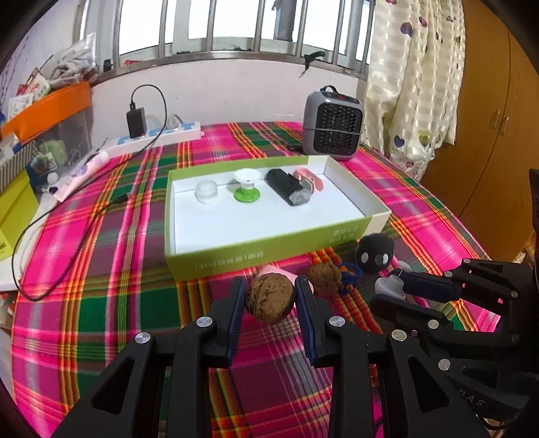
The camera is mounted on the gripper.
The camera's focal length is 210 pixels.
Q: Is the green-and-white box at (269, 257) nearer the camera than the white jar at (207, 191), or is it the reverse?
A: The green-and-white box.
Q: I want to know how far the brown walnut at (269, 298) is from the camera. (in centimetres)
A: 10.3 centimetres.
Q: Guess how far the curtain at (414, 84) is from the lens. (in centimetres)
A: 46.2 centimetres.
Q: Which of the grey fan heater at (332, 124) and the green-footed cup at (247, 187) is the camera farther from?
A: The grey fan heater.
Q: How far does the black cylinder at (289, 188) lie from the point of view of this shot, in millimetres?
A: 255 millimetres.
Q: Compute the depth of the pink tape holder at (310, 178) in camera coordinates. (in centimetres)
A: 28.9 centimetres.
